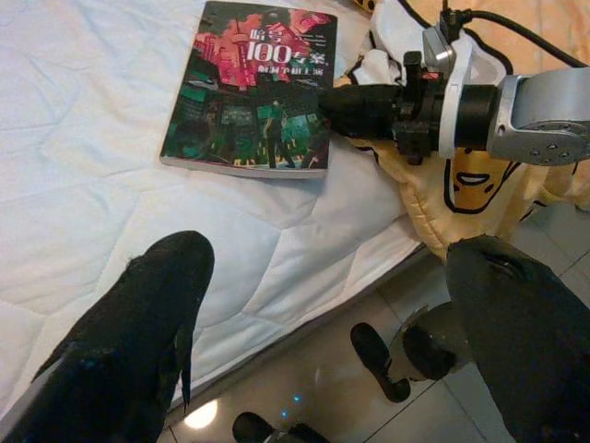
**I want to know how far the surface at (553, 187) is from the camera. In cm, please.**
49.8 cm

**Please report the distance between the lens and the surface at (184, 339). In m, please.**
0.081 m

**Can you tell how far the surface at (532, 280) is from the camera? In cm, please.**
7.4 cm

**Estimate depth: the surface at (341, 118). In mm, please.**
340 mm

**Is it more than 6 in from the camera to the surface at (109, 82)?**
yes

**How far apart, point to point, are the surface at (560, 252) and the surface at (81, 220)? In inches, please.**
47.3 in

